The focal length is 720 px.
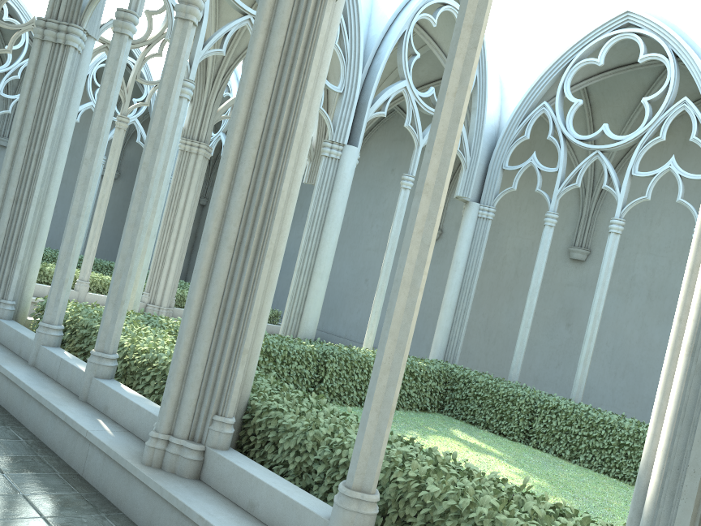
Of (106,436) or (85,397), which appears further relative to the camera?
(85,397)

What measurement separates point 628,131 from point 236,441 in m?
13.7

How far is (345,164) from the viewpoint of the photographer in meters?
11.5

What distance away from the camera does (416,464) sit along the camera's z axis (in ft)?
13.6

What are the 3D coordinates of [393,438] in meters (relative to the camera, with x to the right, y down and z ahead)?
(0.29, 1.22, 4.95)

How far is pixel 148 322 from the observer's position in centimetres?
859

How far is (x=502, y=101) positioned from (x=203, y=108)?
6.25 metres

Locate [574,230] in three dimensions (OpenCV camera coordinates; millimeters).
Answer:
(5435, -774, 17437)

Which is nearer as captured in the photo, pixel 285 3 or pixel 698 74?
pixel 285 3

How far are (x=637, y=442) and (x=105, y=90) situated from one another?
8.36 metres

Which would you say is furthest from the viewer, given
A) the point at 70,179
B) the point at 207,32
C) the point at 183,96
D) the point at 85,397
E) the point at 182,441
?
the point at 70,179

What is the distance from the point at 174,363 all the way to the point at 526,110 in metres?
10.8

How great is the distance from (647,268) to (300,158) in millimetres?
12802

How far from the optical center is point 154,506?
182 inches

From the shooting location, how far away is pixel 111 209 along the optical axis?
1071 inches

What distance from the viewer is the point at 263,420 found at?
511 cm

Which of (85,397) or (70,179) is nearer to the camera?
(85,397)

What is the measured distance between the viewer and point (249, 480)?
447 cm

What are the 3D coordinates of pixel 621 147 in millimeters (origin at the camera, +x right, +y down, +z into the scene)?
(4686, -1994, 12460)

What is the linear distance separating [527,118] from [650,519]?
39.7ft

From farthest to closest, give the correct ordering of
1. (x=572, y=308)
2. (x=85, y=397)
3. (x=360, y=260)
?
1. (x=360, y=260)
2. (x=572, y=308)
3. (x=85, y=397)

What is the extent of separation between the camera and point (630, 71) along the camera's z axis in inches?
601

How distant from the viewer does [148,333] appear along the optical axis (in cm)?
757
